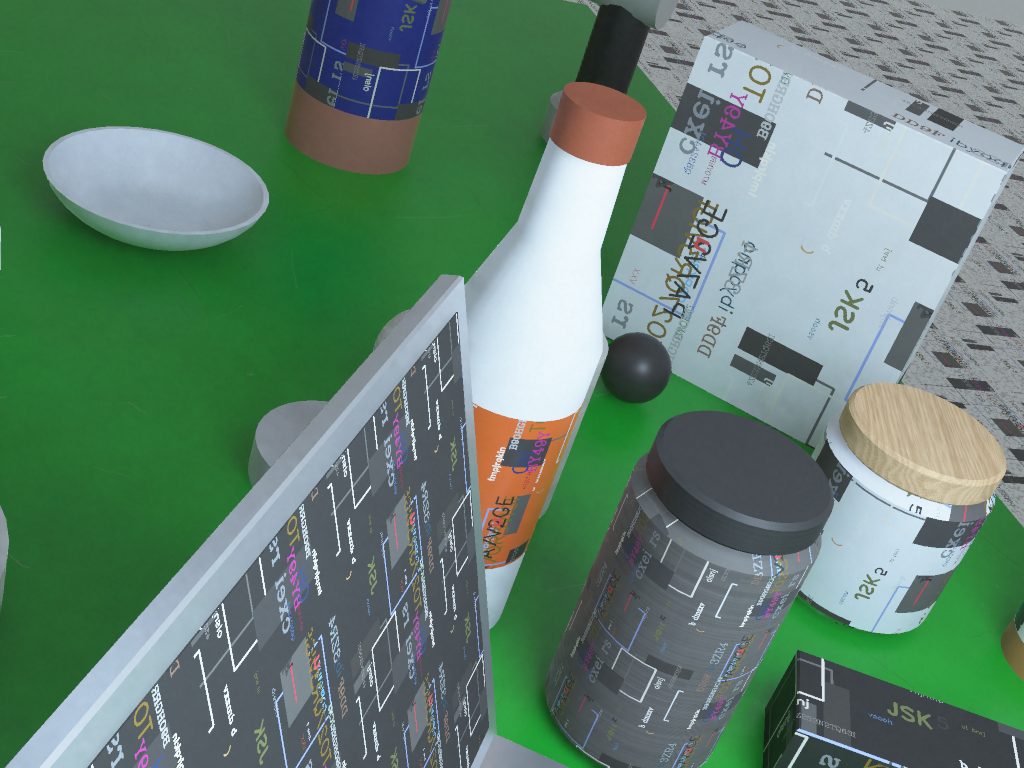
I'd like the distance from the camera to the bottle located at [543, 321]. Report lengths in centimeters.
=> 48.4 cm
Quick one: depth of point [343, 568]? Report lengths in centimeters.
=> 35.4 cm
At what distance from the camera does the box located at [800, 229] appear? Report lengths in centimeters.
=> 73.0 cm
Tell me the distance from the camera to point [177, 213]. Report lengths in centimeters.
=> 78.1 cm
Do you think point [828, 692] or point [452, 679] is closer to the camera?
=> Point [452, 679]
i need the depth for the jar located at [898, 505]
Report lengths in centimeters.
=> 60.2 cm
Find the real distance, not the image one, between the bottle located at [543, 321] and the jar located at [898, 505]. Report lengths in centimeters.
=> 21.3 cm
